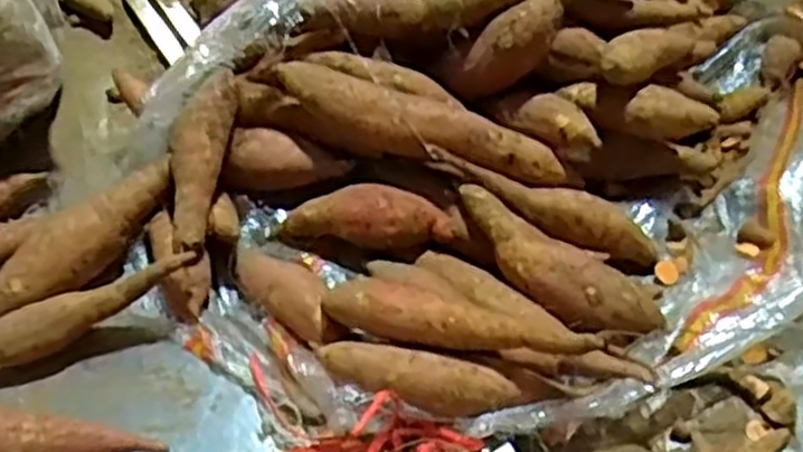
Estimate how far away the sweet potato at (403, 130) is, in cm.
63.8
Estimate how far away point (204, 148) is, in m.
0.611
